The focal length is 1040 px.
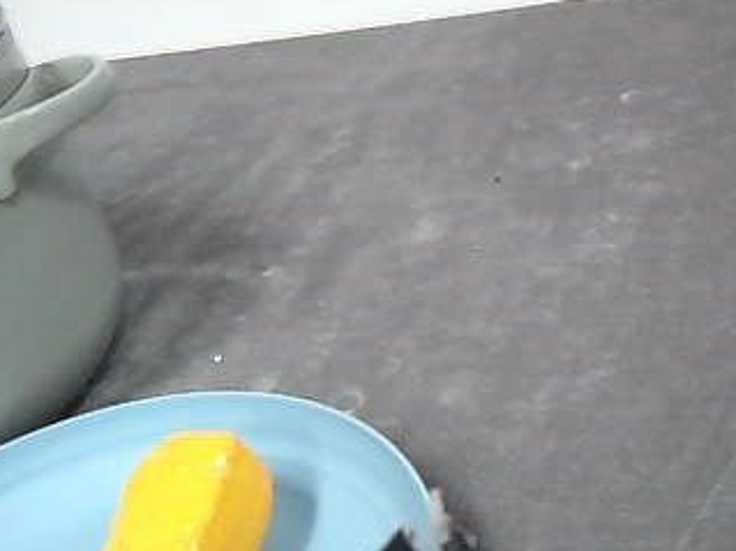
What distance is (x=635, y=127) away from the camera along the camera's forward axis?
0.536 metres

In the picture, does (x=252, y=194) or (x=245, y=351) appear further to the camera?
(x=252, y=194)

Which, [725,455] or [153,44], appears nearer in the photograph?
[725,455]

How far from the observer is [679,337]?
14.47 inches

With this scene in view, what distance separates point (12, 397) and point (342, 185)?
236mm

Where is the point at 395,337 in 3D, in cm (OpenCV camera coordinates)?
(1.1, 2.5, 41.3)

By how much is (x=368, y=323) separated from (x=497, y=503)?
129 mm

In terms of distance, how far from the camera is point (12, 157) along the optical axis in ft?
1.159

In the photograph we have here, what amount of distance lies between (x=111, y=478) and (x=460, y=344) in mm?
136

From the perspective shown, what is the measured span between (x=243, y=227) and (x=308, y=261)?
2.53 inches

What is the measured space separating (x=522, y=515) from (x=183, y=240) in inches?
11.27

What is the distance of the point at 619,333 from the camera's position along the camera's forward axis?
0.378 metres

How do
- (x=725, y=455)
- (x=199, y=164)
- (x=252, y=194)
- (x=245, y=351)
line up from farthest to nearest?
(x=199, y=164) → (x=252, y=194) → (x=245, y=351) → (x=725, y=455)

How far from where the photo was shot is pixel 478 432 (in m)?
0.347

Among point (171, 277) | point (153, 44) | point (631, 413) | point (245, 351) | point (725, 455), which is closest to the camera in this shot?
point (725, 455)

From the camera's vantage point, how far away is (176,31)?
85.2 centimetres

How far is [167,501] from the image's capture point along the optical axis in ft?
0.947

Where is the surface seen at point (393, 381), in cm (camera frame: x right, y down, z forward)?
(0.9, 4.0, 38.5)

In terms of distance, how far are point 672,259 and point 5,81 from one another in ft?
0.844

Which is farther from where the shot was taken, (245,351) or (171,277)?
(171,277)

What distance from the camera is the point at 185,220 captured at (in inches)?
22.05

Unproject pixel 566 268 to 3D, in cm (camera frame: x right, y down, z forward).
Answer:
(8.2, -0.3, 42.7)

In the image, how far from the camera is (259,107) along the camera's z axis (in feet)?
2.283
